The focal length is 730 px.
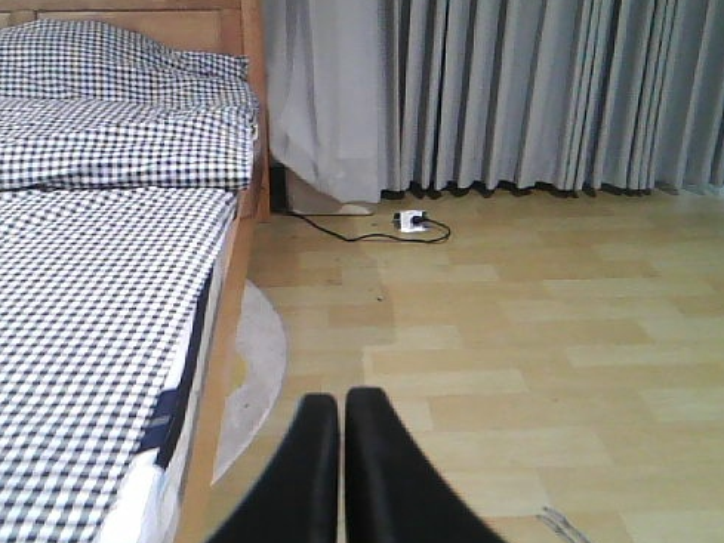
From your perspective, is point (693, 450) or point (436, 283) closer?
point (693, 450)

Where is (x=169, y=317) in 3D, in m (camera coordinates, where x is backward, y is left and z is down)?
(-0.978, 0.257, 0.062)

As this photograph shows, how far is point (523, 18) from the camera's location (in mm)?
2651

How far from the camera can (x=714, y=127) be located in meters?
2.854

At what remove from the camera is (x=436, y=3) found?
2.585 meters

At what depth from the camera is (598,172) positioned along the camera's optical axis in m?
2.889

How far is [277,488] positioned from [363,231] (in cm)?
252.7

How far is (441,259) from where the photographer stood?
7.907 ft

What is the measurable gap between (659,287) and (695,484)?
0.878 m

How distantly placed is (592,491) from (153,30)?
186.7 centimetres

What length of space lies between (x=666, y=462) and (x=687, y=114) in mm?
1715

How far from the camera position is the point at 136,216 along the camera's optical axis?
4.529 ft

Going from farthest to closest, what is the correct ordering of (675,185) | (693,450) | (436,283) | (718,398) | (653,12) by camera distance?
1. (675,185)
2. (653,12)
3. (436,283)
4. (718,398)
5. (693,450)

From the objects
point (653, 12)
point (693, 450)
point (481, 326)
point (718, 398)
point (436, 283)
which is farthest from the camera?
point (653, 12)

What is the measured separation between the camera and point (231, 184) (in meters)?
1.580

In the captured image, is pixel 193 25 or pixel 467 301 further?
pixel 193 25

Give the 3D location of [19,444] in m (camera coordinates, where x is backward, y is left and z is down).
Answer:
(-0.776, 0.362, 0.184)

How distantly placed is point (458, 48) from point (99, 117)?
142.4 centimetres

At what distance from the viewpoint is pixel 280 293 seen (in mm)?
2186

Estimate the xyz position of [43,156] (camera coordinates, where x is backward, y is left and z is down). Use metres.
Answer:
(-1.539, 0.673, -0.245)

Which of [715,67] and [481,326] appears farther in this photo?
[715,67]

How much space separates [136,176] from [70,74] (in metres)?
0.726

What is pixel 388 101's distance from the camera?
269.4 centimetres
